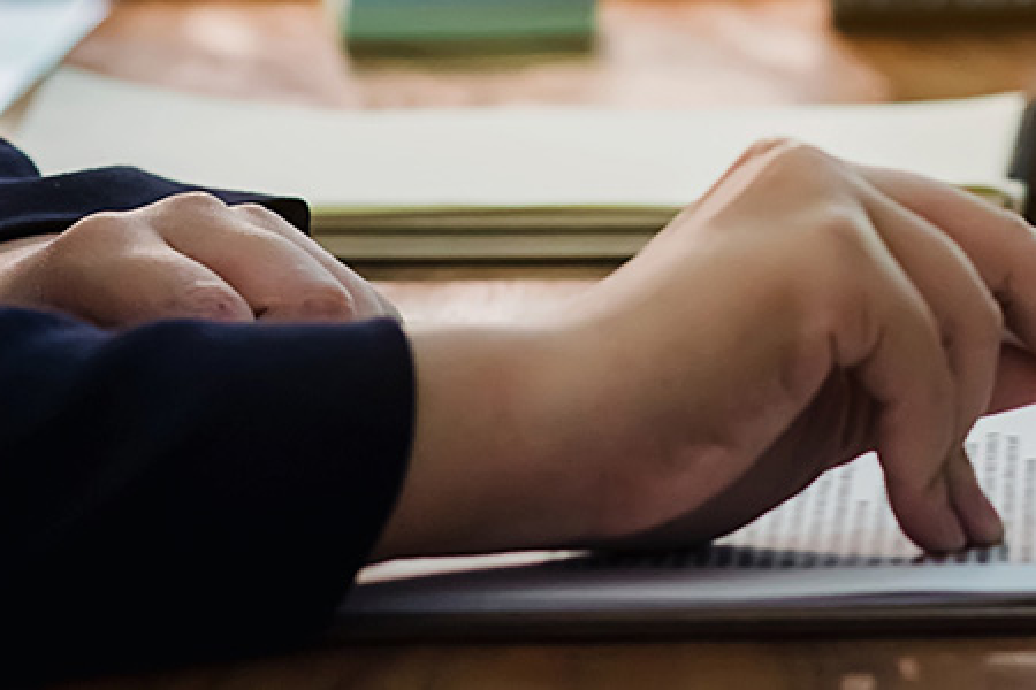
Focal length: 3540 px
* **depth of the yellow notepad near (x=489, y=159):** 1027 millimetres.
